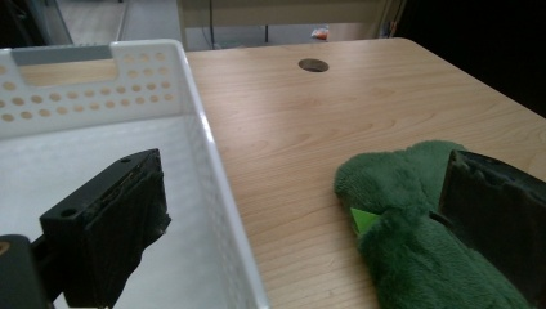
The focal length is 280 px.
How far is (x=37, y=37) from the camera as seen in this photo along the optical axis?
46.27 inches

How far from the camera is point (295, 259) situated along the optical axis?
0.206 metres

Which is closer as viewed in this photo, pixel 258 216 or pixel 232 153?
pixel 258 216

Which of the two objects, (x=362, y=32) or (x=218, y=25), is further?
(x=362, y=32)

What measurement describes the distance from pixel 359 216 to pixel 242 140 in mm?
150

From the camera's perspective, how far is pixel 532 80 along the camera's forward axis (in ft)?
3.206

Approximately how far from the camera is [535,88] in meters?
0.973

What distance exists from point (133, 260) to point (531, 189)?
99mm

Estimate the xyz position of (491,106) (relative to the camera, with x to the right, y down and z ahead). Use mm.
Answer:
(316, -69, 398)

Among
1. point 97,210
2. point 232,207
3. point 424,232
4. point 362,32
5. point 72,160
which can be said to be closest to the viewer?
point 97,210

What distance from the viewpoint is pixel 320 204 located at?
24.6 centimetres

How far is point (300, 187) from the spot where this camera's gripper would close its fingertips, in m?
0.149

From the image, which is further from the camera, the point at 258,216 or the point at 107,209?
the point at 258,216

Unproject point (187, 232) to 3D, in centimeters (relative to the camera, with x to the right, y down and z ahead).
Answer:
(-6.5, 6.0, 21.4)

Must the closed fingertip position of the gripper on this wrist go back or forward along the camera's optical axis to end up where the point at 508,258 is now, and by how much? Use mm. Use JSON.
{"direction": "back", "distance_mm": 45}

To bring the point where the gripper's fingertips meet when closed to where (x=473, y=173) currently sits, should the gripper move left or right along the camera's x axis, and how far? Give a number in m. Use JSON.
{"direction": "right", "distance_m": 0.045}

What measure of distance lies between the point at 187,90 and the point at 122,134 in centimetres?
11.0

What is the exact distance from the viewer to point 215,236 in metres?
0.194

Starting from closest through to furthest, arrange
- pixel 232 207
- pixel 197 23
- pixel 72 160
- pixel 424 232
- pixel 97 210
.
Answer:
pixel 97 210, pixel 232 207, pixel 424 232, pixel 72 160, pixel 197 23

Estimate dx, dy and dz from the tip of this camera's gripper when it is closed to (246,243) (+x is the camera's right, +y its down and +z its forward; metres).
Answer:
(-0.022, 0.033, 0.009)

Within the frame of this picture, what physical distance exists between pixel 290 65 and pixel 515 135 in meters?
0.317

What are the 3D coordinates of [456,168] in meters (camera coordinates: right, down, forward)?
(0.054, 0.004, 0.081)

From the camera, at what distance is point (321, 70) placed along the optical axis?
0.442 metres

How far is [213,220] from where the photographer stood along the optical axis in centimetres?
19.7

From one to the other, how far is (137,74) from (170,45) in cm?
4.6

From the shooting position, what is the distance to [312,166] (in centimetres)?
27.9

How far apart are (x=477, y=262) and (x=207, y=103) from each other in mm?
301
